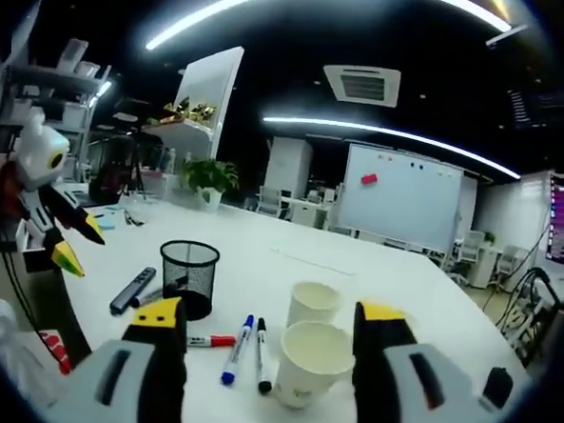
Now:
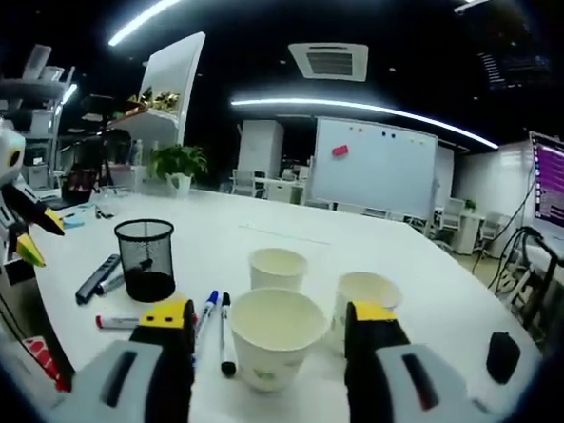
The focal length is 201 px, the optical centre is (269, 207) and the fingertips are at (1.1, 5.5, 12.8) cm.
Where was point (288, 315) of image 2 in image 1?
[324, 344]
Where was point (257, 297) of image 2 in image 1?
[301, 330]
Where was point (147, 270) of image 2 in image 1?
[183, 287]
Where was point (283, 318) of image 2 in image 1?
[319, 347]
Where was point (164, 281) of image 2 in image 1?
[200, 302]
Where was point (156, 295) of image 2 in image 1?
[192, 315]
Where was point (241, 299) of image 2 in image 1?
[288, 331]
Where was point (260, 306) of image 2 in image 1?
[303, 337]
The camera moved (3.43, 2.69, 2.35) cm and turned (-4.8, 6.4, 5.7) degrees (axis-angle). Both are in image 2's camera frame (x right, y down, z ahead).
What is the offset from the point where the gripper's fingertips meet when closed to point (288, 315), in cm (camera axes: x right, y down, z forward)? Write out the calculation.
Match in image 1: (324, 344)
Lens distortion: too large to triangulate
Depth ≈ 16.2 cm
Right of the camera ≈ 1.7 cm
Down from the camera ≈ 9.7 cm
Offset = (right, down, depth) − fingertips = (1.7, 9.7, 16.2) − (1.1, 5.5, 12.8) = (0.6, 4.2, 3.4) cm
Between the fingers? no
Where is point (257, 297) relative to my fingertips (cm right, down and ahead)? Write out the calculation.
Match in image 1: (301, 330)
Lens distortion: too large to triangulate
Depth ≈ 16.1 cm
Right of the camera ≈ -1.0 cm
Down from the camera ≈ 7.8 cm
Offset = (right, down, depth) − fingertips = (-1.0, 7.8, 16.1) − (1.1, 5.5, 12.8) = (-2.1, 2.3, 3.3) cm
Between the fingers? no
